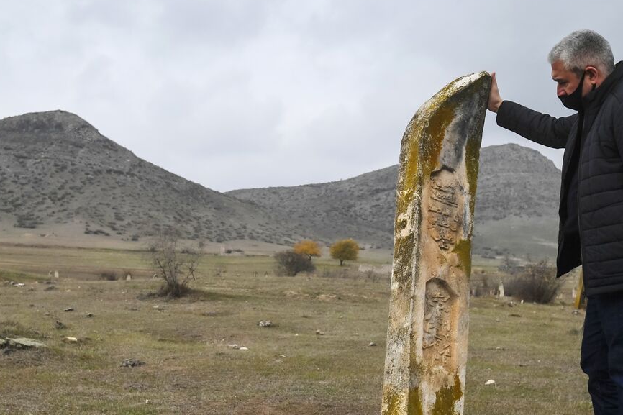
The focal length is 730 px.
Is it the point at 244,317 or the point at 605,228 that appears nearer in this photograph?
the point at 605,228

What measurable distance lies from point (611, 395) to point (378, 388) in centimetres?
525

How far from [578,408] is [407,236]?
465cm

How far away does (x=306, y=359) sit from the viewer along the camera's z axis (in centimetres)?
1188

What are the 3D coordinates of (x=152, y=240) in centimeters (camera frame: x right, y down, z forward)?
(-1243, 260, 5668)

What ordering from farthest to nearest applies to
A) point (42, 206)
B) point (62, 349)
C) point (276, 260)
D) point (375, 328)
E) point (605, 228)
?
point (42, 206)
point (276, 260)
point (375, 328)
point (62, 349)
point (605, 228)

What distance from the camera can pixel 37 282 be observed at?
26.1 meters

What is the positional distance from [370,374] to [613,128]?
23.3 ft

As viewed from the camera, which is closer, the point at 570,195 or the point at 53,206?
the point at 570,195

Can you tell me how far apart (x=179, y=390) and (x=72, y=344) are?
426 cm

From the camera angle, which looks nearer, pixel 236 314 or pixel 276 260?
pixel 236 314

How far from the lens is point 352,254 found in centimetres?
6503

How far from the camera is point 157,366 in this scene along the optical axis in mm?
10920

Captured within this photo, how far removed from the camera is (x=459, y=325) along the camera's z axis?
15.0 ft

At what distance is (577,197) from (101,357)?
9.01 meters

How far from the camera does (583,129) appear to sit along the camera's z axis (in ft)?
14.9

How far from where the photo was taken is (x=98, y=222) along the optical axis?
74.8 meters

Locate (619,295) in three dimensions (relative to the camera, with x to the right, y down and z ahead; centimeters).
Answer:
(174, 50, 417)

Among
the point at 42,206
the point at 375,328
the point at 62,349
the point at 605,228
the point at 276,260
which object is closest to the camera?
the point at 605,228

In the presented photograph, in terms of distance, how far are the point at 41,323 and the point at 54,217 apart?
63.3m

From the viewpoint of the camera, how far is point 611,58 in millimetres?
4493

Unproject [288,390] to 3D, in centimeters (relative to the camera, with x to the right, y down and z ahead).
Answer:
(-29, 229, 899)

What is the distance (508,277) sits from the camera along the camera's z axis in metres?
29.5
